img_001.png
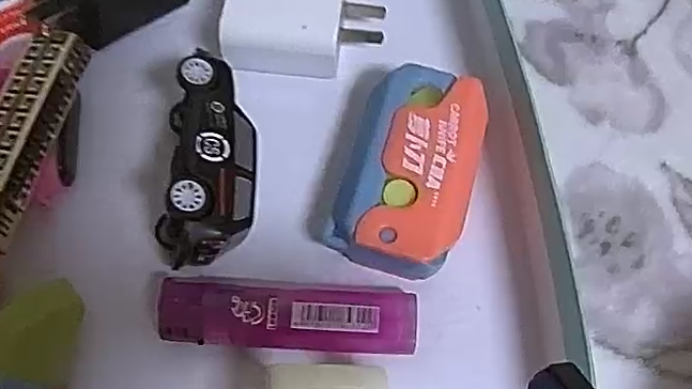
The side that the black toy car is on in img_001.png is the left.
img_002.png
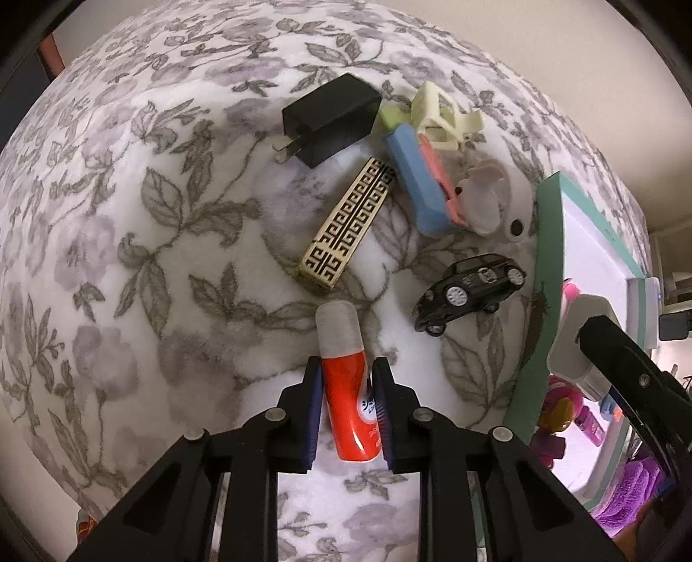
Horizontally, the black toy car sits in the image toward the right.
